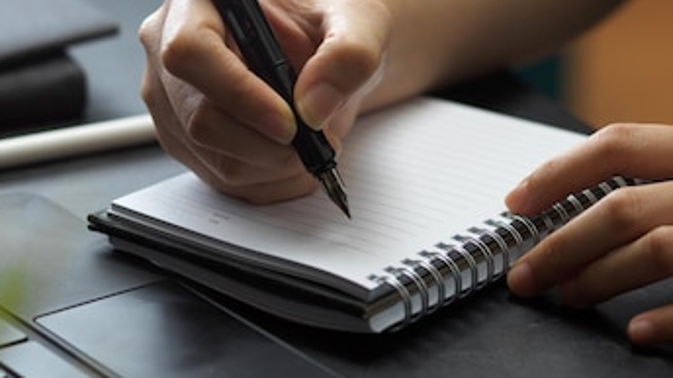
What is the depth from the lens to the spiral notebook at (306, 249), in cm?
71.3
